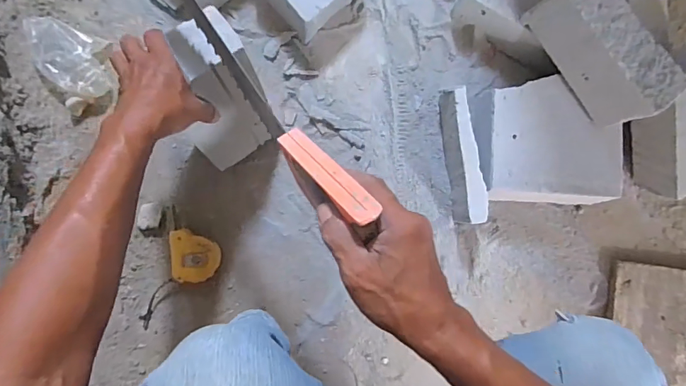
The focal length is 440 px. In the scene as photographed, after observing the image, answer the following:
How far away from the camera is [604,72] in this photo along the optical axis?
0.572 meters

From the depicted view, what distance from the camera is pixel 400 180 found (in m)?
0.696

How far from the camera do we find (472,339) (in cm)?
31.0

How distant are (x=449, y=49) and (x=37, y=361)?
25.52 inches

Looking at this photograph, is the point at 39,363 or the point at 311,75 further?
the point at 311,75

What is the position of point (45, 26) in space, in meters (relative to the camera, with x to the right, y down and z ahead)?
(-0.418, -0.235, 0.615)

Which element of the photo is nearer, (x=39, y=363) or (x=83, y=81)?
(x=39, y=363)

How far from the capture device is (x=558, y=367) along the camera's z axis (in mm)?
389

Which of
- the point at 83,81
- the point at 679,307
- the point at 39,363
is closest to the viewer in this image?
the point at 39,363

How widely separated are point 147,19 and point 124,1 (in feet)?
0.150

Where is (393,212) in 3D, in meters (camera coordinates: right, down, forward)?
(0.036, 0.014, 0.319)

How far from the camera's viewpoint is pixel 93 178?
352mm

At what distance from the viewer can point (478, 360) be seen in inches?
11.89

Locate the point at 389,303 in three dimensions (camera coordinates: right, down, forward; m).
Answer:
(0.032, 0.075, 0.309)

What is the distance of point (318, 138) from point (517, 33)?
34.5cm

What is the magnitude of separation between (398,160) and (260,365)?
0.465 m

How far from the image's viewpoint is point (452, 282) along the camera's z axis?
0.705 metres

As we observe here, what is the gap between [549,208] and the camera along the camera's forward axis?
28.24 inches

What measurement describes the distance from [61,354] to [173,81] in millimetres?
253

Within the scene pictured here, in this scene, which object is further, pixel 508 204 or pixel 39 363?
pixel 508 204

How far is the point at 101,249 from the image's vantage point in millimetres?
329

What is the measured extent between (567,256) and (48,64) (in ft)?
2.717

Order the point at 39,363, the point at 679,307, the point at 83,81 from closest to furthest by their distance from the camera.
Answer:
the point at 39,363 → the point at 83,81 → the point at 679,307
